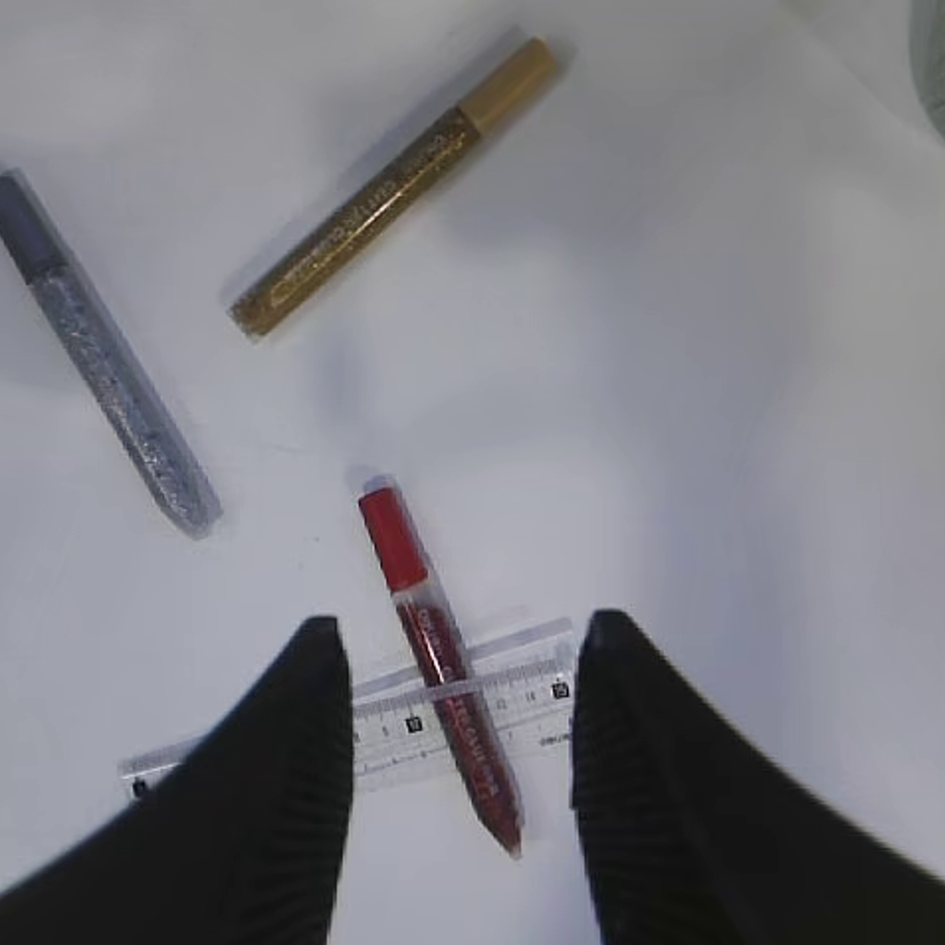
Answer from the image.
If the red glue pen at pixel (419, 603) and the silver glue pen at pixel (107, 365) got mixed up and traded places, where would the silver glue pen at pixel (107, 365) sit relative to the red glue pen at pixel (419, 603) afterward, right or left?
Right.
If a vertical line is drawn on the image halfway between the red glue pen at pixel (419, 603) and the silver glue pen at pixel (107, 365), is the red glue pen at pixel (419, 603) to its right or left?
Right.
